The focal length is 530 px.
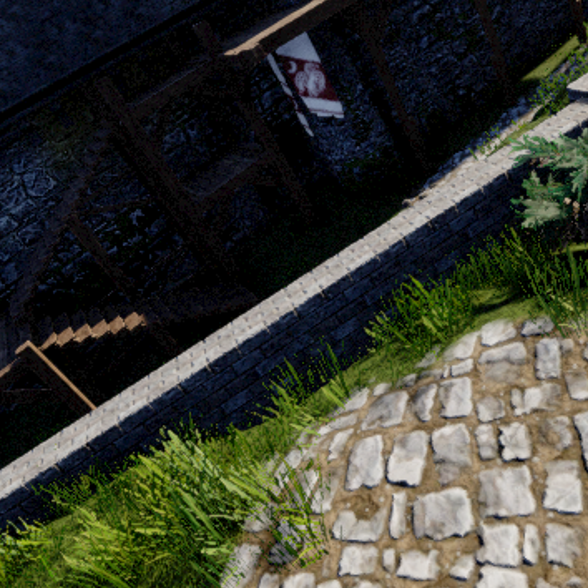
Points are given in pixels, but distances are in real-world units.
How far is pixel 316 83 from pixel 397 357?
35.9 feet

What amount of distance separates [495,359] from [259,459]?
217cm

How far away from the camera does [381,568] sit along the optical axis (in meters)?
3.49

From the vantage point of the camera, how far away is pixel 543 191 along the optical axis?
5.01 meters

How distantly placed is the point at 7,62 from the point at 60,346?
26.5ft

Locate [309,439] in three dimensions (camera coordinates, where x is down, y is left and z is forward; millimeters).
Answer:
(1189, -158, 4770)

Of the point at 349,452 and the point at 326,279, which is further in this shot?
the point at 326,279

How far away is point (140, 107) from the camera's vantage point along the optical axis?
1348cm

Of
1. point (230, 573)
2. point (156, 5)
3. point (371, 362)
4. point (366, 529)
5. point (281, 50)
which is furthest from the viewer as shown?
point (156, 5)

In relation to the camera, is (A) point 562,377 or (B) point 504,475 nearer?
(B) point 504,475

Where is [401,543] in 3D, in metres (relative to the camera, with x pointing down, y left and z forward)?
(1.51, -0.68, 3.53)

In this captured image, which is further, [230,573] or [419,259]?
[419,259]

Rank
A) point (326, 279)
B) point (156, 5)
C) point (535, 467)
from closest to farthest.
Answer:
point (535, 467), point (326, 279), point (156, 5)

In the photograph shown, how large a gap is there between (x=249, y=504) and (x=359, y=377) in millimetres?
1351

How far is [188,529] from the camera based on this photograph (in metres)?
4.20

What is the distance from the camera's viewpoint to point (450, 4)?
1682cm

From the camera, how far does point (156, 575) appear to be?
4360 millimetres

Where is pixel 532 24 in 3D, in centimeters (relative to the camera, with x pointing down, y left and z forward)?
(-1010, -895, 1798)

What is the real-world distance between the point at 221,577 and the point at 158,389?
2.60 m

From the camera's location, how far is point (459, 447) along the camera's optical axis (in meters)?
3.78

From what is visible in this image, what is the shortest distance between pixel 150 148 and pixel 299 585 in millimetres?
12321

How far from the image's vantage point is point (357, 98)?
16.0 meters

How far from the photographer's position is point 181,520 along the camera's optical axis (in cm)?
450
